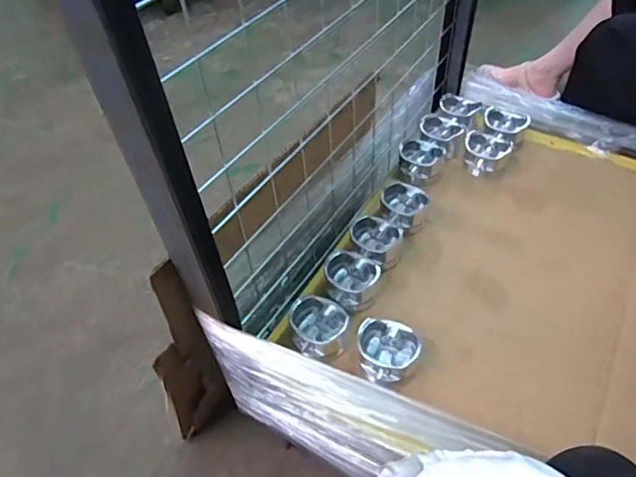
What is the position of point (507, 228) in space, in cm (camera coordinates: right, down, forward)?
(29.1, -1.5, 76.9)

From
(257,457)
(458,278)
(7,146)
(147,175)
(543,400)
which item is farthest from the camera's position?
(7,146)

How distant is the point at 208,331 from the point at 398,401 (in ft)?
0.722

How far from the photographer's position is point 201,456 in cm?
84.5

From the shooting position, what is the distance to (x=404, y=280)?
2.397ft

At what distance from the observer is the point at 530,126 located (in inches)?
36.12

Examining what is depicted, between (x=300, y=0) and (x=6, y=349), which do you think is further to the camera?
(x=300, y=0)

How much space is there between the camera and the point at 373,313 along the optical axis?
70.0 cm

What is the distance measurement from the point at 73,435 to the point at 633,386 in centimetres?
86.3

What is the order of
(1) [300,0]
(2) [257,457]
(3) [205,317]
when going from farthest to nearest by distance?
(1) [300,0] → (2) [257,457] → (3) [205,317]

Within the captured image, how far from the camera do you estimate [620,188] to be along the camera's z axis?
81.4cm

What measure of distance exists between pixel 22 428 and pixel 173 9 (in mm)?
1478

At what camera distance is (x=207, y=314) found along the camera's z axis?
540 mm

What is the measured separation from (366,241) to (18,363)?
726mm

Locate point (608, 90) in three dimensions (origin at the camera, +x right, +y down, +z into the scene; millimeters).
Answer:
(518, -263, 881)

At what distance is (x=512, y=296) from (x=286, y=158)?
1.204ft

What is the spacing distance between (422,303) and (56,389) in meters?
0.696

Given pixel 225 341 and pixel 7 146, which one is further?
pixel 7 146

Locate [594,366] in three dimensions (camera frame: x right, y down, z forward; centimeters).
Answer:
(34.7, 16.0, 63.2)

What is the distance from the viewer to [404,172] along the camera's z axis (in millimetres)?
854

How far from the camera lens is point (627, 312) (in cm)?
67.7

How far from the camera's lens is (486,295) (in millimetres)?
691

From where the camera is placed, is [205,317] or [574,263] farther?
[574,263]
